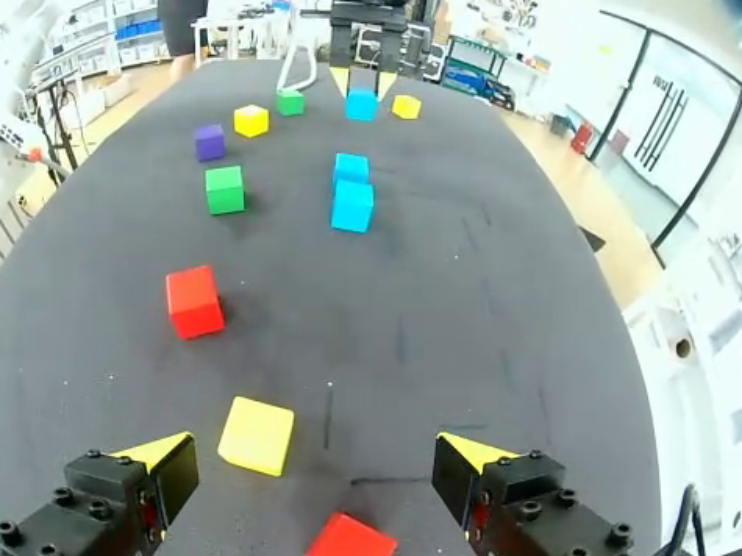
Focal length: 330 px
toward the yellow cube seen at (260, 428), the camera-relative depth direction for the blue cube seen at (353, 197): closer
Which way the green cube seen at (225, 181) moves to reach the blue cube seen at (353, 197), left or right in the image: right.
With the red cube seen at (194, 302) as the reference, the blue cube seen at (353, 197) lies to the right in the picture.
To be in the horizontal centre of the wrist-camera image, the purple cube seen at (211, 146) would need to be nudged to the right.
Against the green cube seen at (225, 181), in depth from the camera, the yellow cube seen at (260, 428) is closer.
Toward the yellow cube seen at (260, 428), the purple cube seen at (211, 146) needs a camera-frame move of 90 millimetres to the right, 235 millimetres down and 151 millimetres back.
